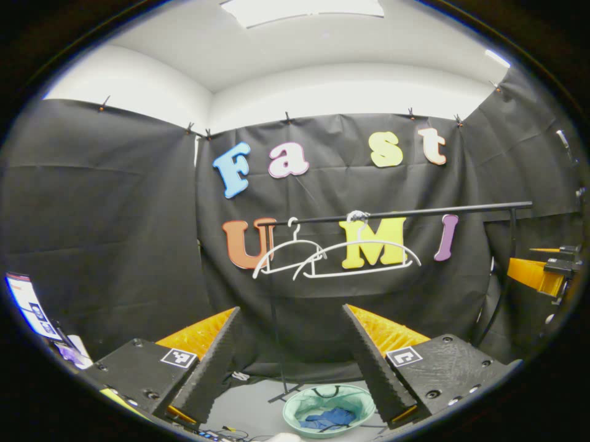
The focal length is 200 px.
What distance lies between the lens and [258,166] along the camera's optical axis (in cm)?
84.7

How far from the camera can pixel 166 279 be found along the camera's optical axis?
2.414 feet

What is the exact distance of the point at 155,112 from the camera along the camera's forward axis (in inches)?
28.15

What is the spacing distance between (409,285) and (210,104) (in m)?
1.513

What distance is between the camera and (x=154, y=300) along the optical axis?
65.8cm

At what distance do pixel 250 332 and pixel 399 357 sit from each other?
100.6 cm

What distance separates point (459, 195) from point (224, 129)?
120.2 centimetres

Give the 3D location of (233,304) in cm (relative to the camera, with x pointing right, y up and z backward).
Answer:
(-31.3, -47.7, -87.8)

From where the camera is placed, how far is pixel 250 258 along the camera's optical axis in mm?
852

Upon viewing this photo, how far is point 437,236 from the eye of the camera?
26.35 inches

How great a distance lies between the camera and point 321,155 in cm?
80.0

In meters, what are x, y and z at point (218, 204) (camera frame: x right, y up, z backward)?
(-0.363, 0.092, -0.881)

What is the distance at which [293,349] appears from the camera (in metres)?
0.772

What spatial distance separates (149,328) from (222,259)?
0.559 metres

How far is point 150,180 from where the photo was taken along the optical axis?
0.699m

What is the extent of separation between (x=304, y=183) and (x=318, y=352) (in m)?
0.916

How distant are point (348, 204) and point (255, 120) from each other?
66.3 cm

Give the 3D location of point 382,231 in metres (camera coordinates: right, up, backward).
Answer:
(0.354, -0.045, -0.739)
